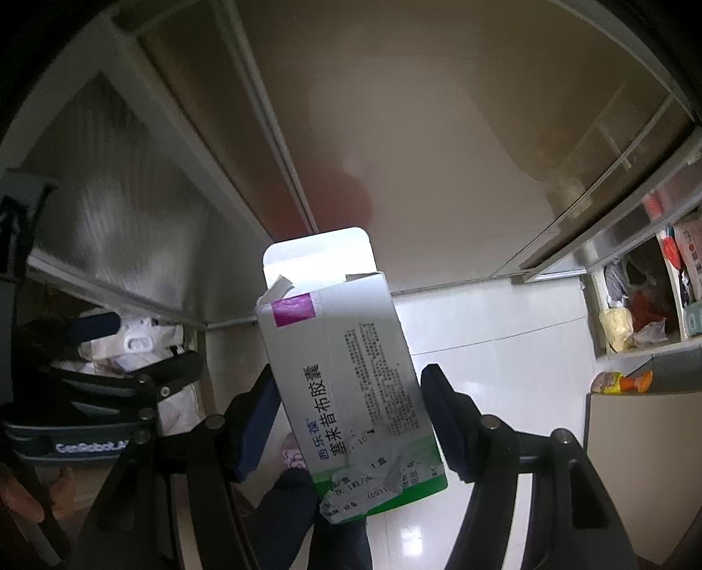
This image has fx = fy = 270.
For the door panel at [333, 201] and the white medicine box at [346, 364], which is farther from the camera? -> The door panel sits farther back.
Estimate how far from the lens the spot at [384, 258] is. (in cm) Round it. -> 41 cm, roughly.
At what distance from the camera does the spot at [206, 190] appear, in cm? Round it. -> Approximately 18 cm.
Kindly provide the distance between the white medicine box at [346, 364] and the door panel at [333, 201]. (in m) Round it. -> Roughly 0.19 m in a straight line.
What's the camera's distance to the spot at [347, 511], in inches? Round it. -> Looks like 3 in.
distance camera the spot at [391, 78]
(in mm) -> 115 mm.
